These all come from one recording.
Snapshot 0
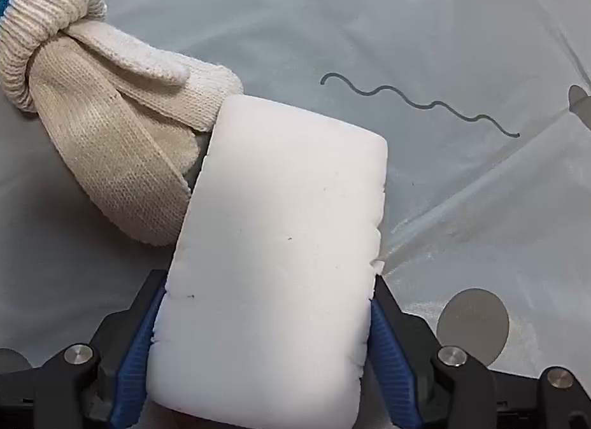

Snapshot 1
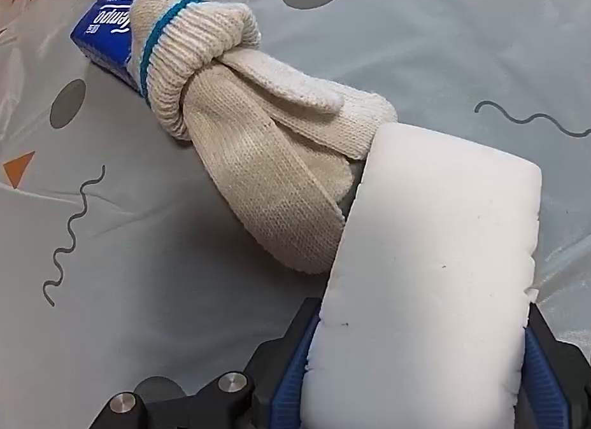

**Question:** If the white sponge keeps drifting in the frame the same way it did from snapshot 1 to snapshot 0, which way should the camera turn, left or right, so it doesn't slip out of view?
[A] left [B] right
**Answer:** A

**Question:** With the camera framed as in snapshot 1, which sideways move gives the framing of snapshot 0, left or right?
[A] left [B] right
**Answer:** B

